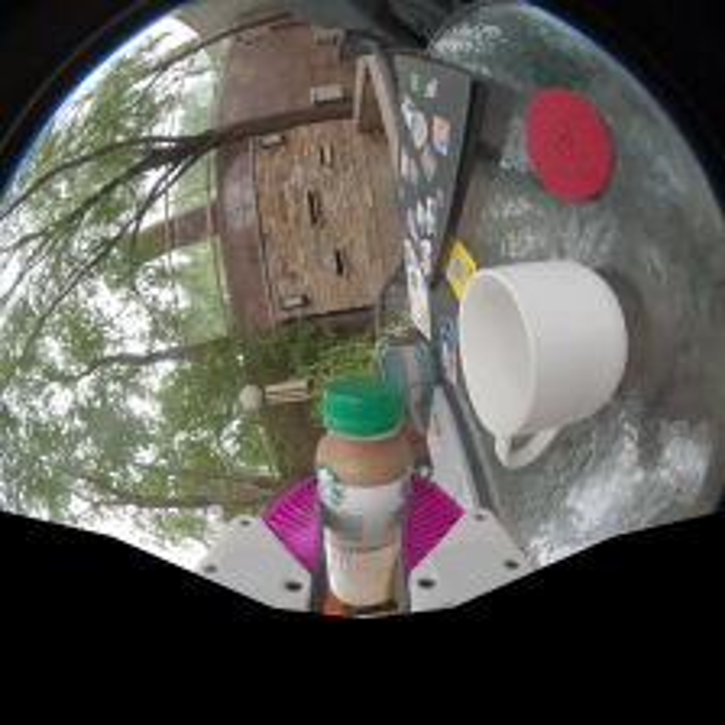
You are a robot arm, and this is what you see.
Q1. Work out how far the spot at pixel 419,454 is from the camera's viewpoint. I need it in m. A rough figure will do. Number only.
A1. 3.2

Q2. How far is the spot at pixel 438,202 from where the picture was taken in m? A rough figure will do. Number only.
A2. 0.3

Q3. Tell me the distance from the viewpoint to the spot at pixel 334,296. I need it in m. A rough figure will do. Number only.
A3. 3.4

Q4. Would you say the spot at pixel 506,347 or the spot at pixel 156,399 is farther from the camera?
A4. spot at pixel 156,399

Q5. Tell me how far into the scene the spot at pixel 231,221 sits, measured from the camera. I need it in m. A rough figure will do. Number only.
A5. 3.1

